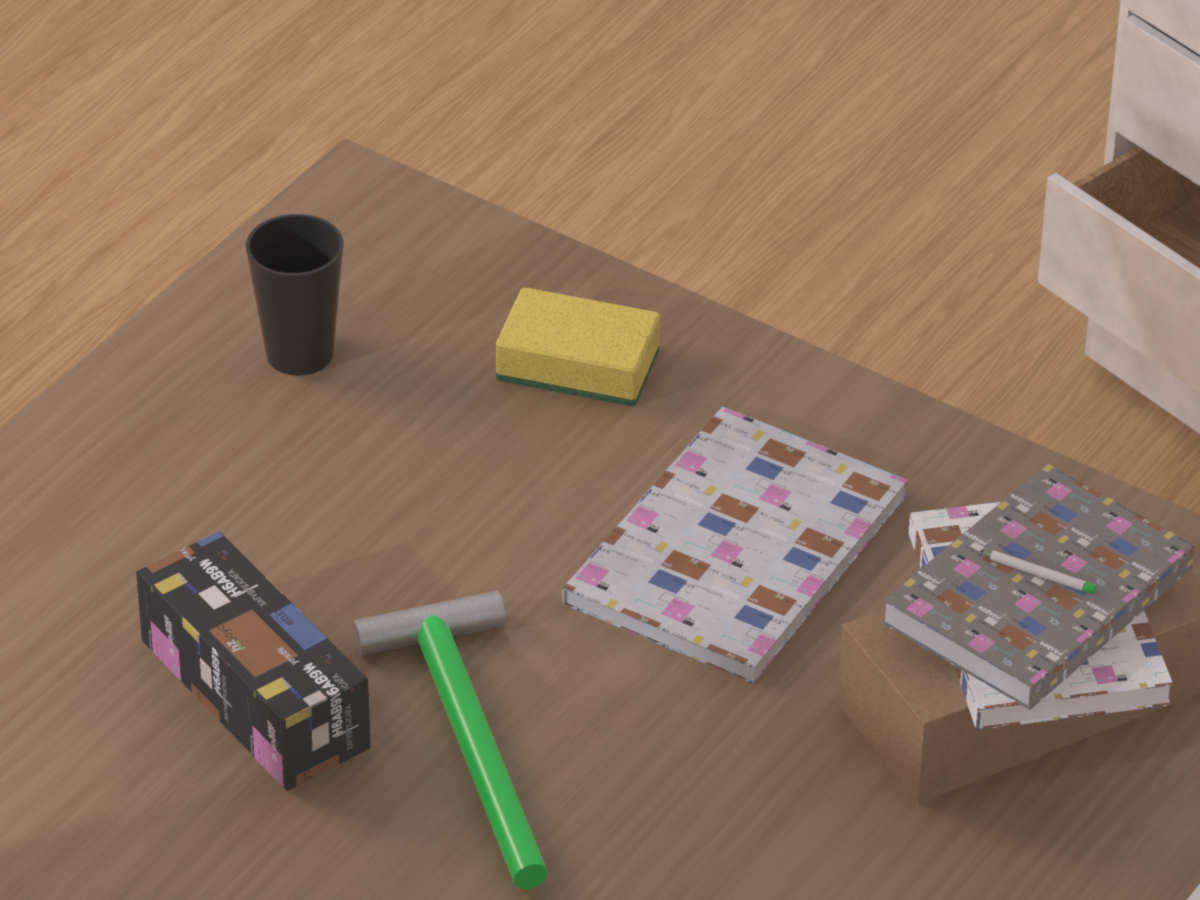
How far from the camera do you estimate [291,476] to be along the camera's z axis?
354.3cm

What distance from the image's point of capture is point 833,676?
3385 millimetres

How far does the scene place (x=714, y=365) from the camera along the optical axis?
3.644 metres

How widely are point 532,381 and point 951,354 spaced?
4.314 ft

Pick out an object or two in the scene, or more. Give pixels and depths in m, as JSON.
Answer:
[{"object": "book", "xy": [1029, 611], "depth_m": 3.257}]

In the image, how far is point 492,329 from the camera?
3675mm

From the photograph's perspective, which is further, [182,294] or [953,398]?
[953,398]

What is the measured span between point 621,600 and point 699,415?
236 mm

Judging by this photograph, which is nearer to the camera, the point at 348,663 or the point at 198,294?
the point at 348,663

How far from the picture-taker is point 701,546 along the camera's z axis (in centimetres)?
346.3

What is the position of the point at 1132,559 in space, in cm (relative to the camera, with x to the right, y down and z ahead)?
(38.0, 7.8, 329.8)

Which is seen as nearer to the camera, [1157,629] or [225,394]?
[1157,629]

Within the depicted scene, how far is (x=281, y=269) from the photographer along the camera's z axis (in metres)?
3.628

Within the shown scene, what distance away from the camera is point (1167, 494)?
15.427ft

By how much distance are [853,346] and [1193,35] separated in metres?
0.580

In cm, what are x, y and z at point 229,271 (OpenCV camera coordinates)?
(-29.9, -14.4, 372.7)

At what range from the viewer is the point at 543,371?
360.7 cm

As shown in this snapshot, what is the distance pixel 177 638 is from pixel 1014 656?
608 millimetres
